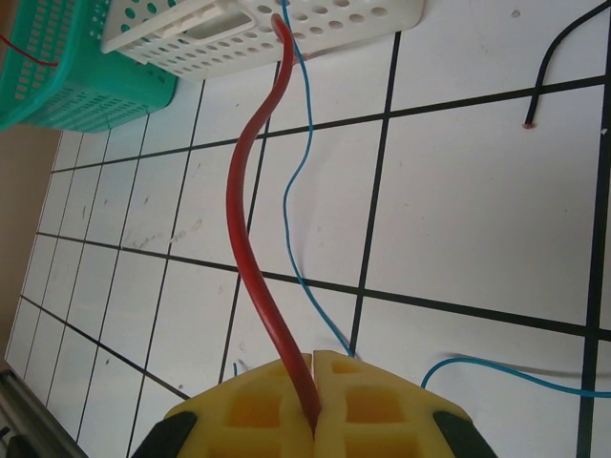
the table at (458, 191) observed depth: 0.18 m.
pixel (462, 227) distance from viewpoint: 0.17 m.
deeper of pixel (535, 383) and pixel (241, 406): Pixel (535, 383).
